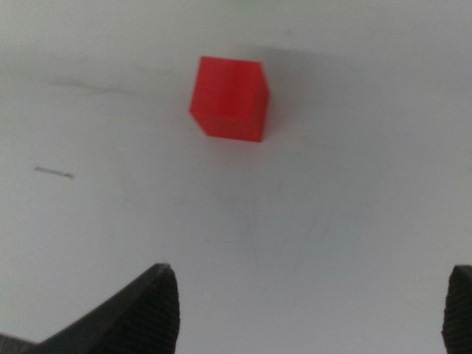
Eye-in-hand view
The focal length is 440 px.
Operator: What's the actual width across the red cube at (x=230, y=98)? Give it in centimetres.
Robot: 6.6 centimetres
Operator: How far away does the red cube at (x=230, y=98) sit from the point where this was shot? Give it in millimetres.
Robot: 341 millimetres
